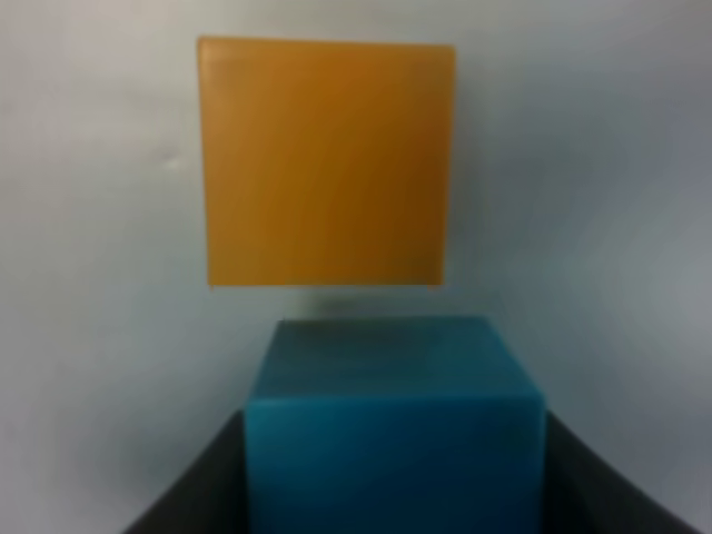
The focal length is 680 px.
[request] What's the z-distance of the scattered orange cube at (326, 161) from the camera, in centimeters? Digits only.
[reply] 10.9
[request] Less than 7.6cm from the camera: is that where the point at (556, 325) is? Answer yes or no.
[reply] No
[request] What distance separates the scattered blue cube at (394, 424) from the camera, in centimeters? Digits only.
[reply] 9.7
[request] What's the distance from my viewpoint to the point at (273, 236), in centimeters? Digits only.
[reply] 11.1
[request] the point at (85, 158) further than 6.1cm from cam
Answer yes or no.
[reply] Yes
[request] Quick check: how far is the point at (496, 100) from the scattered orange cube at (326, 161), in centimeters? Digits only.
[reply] 5.2
